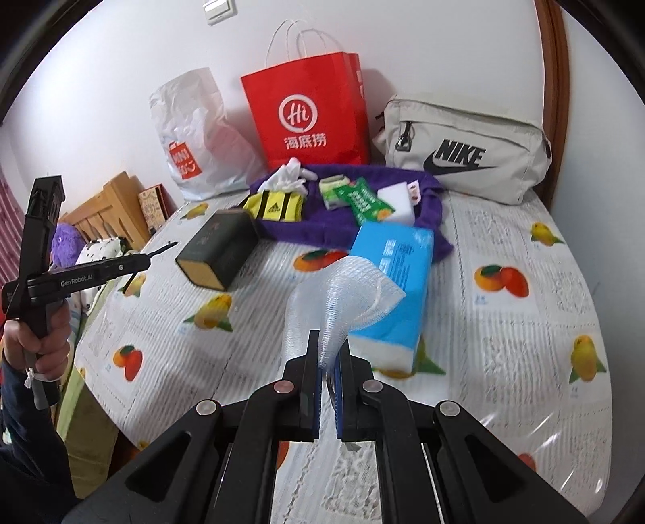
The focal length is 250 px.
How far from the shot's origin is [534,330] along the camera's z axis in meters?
0.21

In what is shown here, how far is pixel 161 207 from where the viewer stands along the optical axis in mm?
799

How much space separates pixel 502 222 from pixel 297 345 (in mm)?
397

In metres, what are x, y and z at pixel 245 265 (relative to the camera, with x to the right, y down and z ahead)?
(-0.127, -0.014, 0.370)

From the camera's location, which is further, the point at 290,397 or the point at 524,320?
the point at 524,320

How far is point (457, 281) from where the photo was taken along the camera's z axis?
27.9 centimetres

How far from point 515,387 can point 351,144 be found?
0.48m

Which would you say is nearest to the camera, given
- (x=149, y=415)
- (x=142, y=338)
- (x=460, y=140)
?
(x=149, y=415)

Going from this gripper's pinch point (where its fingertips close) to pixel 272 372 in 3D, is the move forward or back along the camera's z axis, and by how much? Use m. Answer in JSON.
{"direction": "forward", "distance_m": 0.113}

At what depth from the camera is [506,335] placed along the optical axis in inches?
8.47

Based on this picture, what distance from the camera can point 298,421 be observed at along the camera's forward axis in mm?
63

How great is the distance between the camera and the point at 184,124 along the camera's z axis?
0.40m

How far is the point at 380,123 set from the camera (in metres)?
0.50

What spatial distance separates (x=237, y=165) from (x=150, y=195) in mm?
573

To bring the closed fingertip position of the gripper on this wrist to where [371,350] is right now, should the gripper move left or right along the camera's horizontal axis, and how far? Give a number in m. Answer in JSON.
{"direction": "right", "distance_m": 0.037}

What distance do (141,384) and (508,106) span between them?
900mm

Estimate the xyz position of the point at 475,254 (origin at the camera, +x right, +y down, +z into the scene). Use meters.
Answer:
(0.207, -0.028, 0.302)

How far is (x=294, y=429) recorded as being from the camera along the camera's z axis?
61mm

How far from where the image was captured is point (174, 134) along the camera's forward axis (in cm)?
41.0

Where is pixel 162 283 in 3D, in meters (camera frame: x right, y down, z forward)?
(-0.300, 0.018, 0.379)

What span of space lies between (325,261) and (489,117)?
1.339ft

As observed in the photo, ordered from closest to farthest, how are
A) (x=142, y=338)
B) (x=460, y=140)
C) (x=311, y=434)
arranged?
(x=311, y=434) → (x=142, y=338) → (x=460, y=140)

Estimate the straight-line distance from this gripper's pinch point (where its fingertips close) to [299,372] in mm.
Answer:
48

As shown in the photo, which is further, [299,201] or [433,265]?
[299,201]

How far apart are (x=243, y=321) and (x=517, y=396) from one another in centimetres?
32.4

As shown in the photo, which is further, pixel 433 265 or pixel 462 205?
pixel 462 205

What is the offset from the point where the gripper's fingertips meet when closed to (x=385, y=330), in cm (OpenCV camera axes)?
(4.6, 0.9, 6.6)
